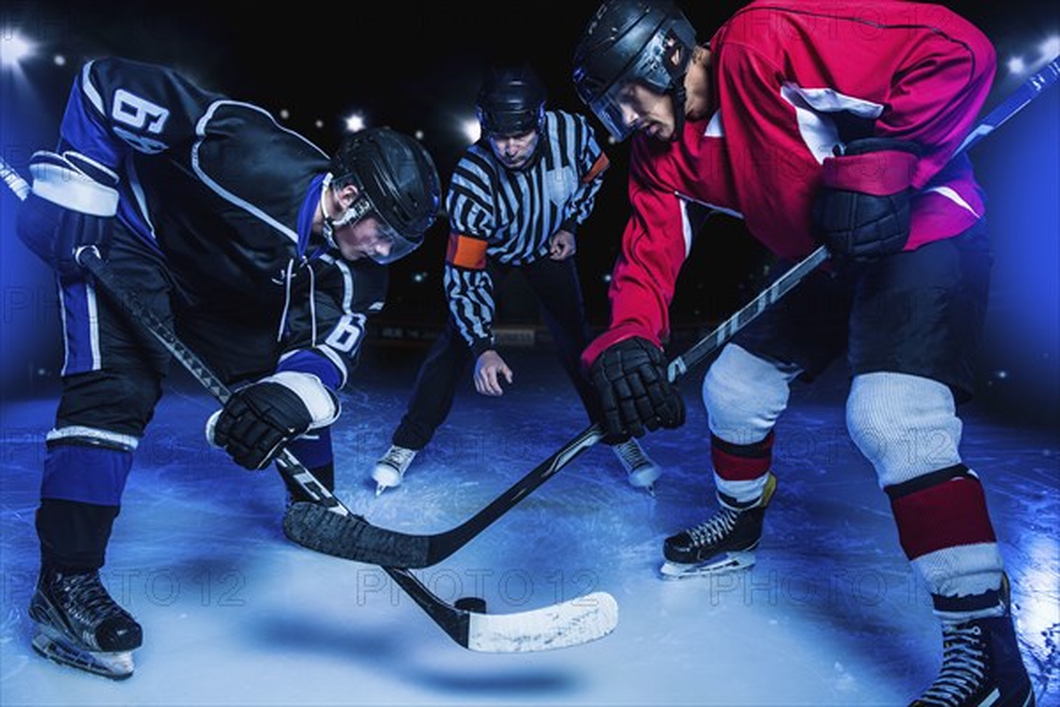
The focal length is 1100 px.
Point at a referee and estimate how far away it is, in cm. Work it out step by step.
Pixel: (502, 239)
Edges: (400, 483), (530, 69)
Size in pixels = √((530 − 400)² + (483 − 69)²) = 434 px
True size ≈ 130.6 cm
Depth = focal length × true size ÷ size in pixels = 1100 × 130.6 ÷ 434 = 331.0 cm
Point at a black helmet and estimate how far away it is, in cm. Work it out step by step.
Pixel: (389, 184)
Edges: (359, 131), (421, 243)
Size in pixels = √((421 − 359)² + (243 − 131)²) = 128 px
True size ≈ 27.2 cm
Depth = focal length × true size ÷ size in pixels = 1100 × 27.2 ÷ 128 = 233.8 cm
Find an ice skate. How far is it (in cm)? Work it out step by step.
Pixel: (718, 541)
Edges: (663, 575), (776, 486)
Size in pixels = √((776 − 663)² + (575 − 486)²) = 144 px
True size ≈ 35.2 cm
Depth = focal length × true size ÷ size in pixels = 1100 × 35.2 ÷ 144 = 268.9 cm
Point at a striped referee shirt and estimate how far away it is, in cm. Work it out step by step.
Pixel: (514, 214)
Edges: (449, 310), (583, 117)
Size in pixels = √((583 − 449)² + (310 − 117)²) = 235 px
True size ≈ 70.5 cm
Depth = focal length × true size ÷ size in pixels = 1100 × 70.5 ÷ 235 = 330.0 cm
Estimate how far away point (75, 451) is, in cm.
224.8
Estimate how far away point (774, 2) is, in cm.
226.2
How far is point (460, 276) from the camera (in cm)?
329.7
